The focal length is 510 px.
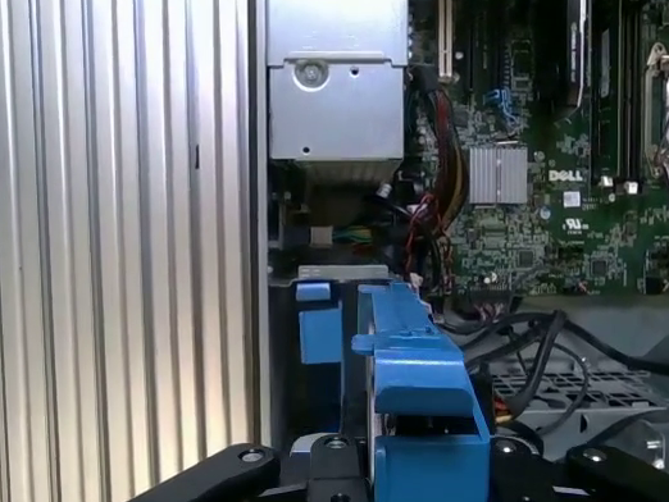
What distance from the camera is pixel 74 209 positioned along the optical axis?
0.402 meters

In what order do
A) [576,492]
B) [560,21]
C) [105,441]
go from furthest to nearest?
[105,441] → [560,21] → [576,492]

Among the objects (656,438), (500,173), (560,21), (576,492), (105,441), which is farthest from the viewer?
(105,441)

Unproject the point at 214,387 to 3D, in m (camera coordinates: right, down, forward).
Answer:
(-0.096, 0.110, 0.412)

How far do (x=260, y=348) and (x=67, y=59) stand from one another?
0.304 m

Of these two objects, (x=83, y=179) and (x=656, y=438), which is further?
(x=83, y=179)

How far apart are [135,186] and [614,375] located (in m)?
0.395

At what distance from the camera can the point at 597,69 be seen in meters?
0.368

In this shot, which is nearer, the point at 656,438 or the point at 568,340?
the point at 656,438

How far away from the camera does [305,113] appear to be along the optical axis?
0.239 metres

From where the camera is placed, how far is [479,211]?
382mm

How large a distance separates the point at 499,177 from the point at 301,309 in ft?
0.678

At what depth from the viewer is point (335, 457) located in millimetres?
108

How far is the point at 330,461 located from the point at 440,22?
0.351 metres

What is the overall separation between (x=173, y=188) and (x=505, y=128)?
0.263m

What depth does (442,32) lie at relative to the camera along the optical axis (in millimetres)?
373

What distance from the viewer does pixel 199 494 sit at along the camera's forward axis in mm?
94

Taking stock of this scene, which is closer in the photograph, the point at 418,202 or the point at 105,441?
the point at 418,202

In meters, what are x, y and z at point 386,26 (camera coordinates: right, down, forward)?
(0.025, -0.105, 0.238)

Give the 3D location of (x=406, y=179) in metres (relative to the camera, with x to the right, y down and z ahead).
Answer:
(0.053, -0.052, 0.372)

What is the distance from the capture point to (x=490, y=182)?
0.377m

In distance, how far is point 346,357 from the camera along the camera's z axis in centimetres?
25.6

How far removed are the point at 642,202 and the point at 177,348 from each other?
38.6 centimetres
